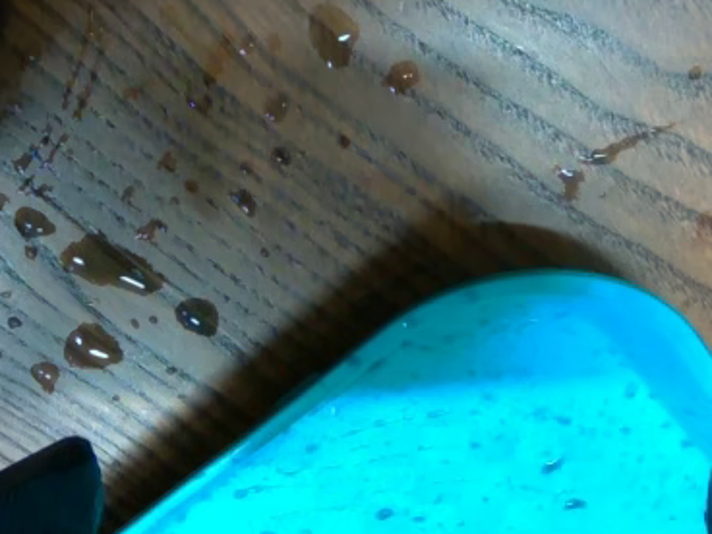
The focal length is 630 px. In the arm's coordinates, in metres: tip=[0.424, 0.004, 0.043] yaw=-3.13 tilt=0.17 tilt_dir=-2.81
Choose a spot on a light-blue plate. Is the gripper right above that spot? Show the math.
Light-blue plate: at (482, 465)
Where the gripper would land: (372, 355)
Gap right in the image: about 0.028 m
Gap up in the image: about -0.043 m
Image right, in the arm's axes = (cos(yaw), sin(yaw)) = (cos(-3.13), sin(-3.13)) = (-1.000, -0.012)
Image up, in the arm's axes = (-sin(yaw), cos(yaw)) = (0.012, -1.000)
Move = gap right * image right + gap up * image up = 0.028 * (-1.000, -0.012) + (-0.043) * (0.012, -1.000) = (-0.029, 0.043) m
Goal = tip + move = (0.424, 0.004) + (-0.029, 0.043) = (0.395, 0.047) m
Length of the move = sqrt((-0.029)^2 + 0.043^2) = 0.052 m
Lined up (within 0.02 m)? 0.052 >= 0.02, so no
